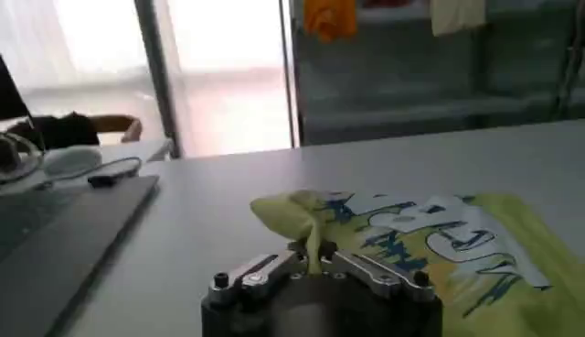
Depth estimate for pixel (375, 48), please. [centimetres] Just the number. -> 142.0
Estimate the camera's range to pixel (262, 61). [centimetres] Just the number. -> 160.8
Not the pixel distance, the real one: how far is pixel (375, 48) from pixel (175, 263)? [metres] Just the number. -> 1.403
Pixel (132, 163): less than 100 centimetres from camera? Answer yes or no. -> yes
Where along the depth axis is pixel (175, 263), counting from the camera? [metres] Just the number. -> 0.293
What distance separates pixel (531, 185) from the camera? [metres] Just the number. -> 0.380
